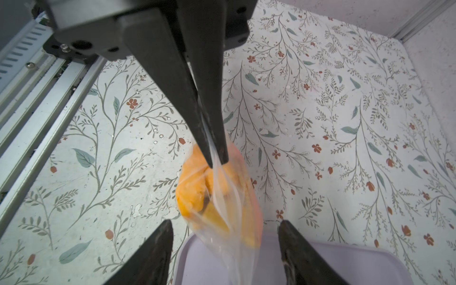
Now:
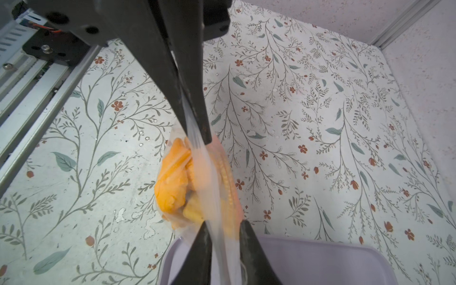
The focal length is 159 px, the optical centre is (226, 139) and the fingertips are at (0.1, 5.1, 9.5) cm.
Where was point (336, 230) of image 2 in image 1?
[350, 232]
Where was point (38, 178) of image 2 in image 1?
[60, 173]
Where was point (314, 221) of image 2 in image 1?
[328, 222]
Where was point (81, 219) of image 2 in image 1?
[100, 213]
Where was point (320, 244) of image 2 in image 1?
[334, 245]
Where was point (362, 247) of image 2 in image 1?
[378, 250]
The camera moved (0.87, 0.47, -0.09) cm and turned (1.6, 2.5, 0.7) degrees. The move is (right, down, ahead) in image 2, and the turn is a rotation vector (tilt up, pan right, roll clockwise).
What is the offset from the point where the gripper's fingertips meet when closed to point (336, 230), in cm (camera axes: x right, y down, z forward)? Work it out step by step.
In image 1: (350, 232)
Lens distortion: small
With the camera's turn undone = (350, 232) rotated by (-1.6, -2.5, -0.7) degrees = (342, 233)
Parallax in x = 342 − 336 = 6 px, too small to triangulate
Depth by eye ≈ 24.0 cm
Right of the camera ≈ 16.7 cm
Down from the camera ≈ 12.8 cm
Offset = (right, down, depth) − fingertips = (16.7, 12.8, 24.0) − (0.1, 5.1, 9.5) = (16.6, 7.7, 14.5) cm
Would the fingertips close on that exact spot? no
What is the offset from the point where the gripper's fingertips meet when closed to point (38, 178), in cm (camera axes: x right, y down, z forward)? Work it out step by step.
In image 1: (60, 173)
Lens distortion: small
With the camera's turn undone = (60, 173) rotated by (-1.6, -2.5, -0.7) degrees = (44, 182)
Parallax in x = 44 − 38 = 6 px, too small to triangulate
Depth by eye ≈ 18.7 cm
Right of the camera ≈ -22.2 cm
Down from the camera ≈ 4.3 cm
Offset = (right, down, depth) − fingertips = (-22.2, 4.3, 18.7) − (0.1, 5.1, 9.5) = (-22.3, -0.8, 9.2) cm
Would the fingertips close on that exact spot? no
